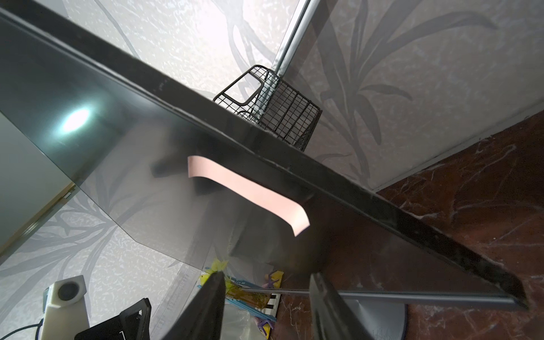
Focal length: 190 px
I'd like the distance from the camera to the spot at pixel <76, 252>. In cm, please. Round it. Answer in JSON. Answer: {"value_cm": 74}
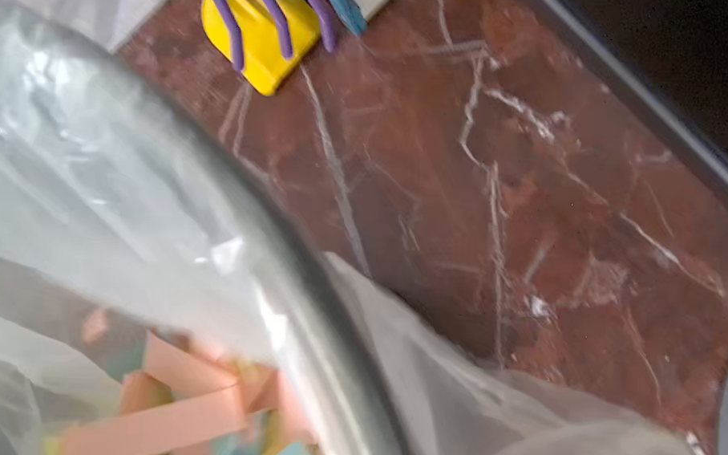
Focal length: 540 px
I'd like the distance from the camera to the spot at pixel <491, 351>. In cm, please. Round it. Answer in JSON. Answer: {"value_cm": 33}
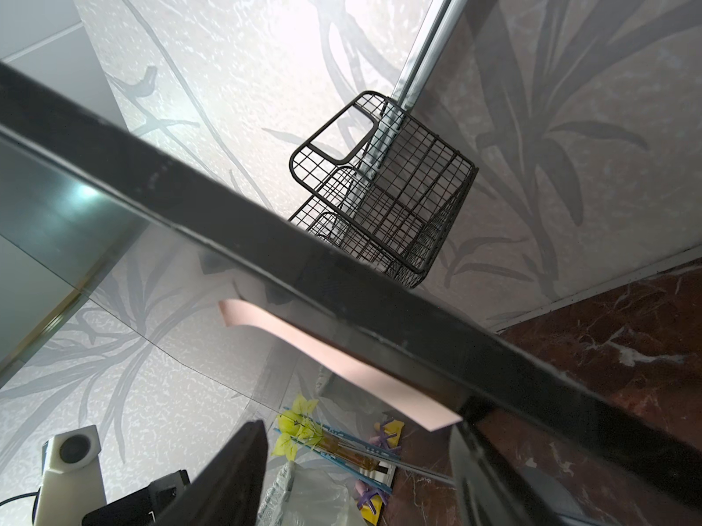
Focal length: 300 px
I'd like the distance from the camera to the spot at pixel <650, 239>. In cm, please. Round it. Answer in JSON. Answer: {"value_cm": 38}
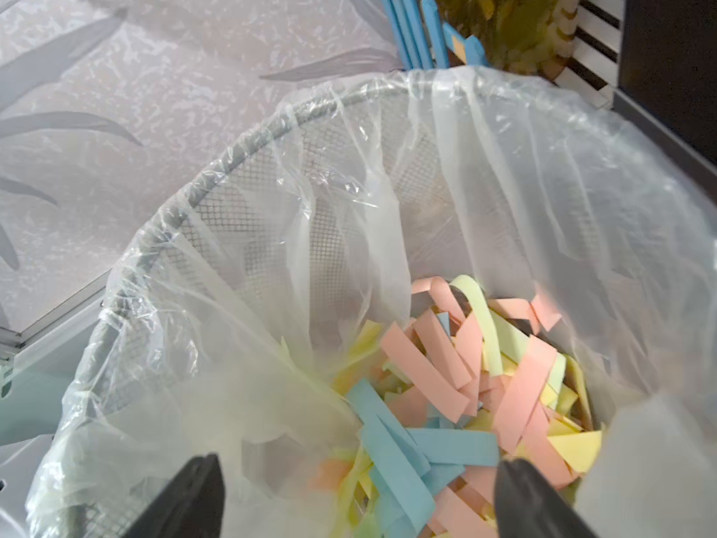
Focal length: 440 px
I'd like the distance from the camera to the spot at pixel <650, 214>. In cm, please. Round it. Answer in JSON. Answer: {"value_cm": 14}
